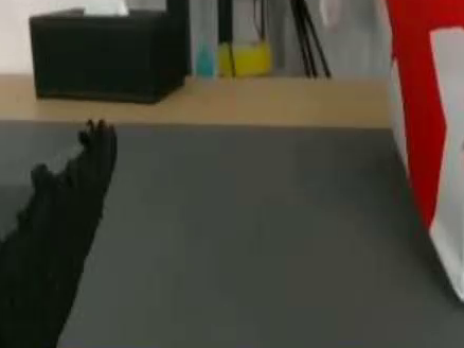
I'd like the distance from the camera to the black tissue box at (129, 58).
[A] 44.3cm
[B] 72.4cm
B
What's your best estimate of how long the black tissue box at (129, 58) is?
[A] 22.2cm
[B] 11.8cm
[C] 41.7cm
A
